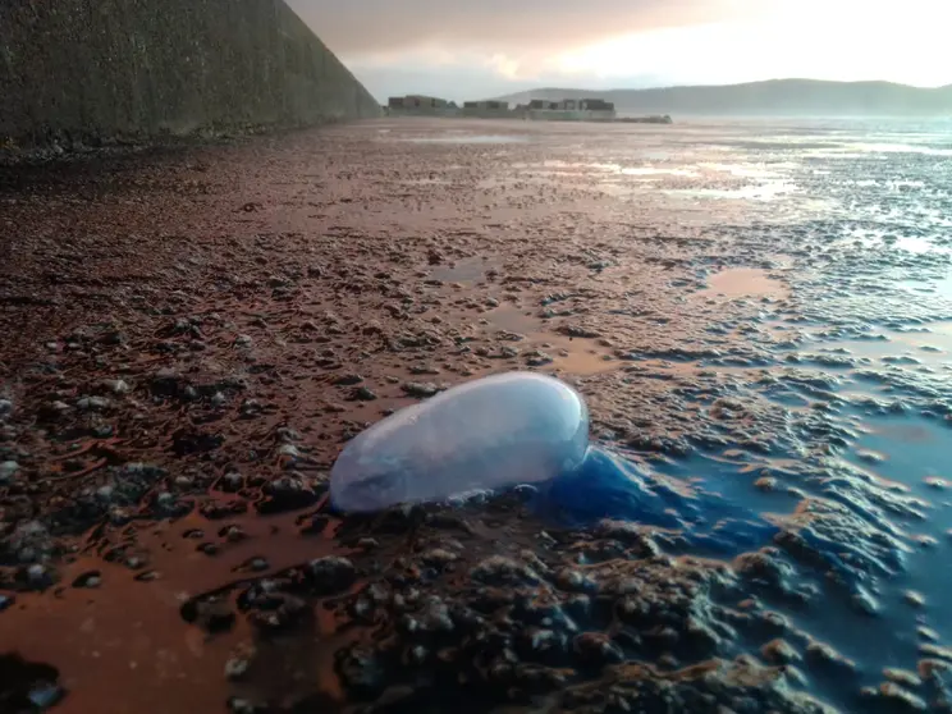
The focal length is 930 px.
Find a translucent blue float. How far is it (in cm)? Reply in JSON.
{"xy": [526, 453], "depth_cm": 45.8}
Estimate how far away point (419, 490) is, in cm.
45.0
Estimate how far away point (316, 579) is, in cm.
42.6
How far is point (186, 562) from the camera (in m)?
0.430
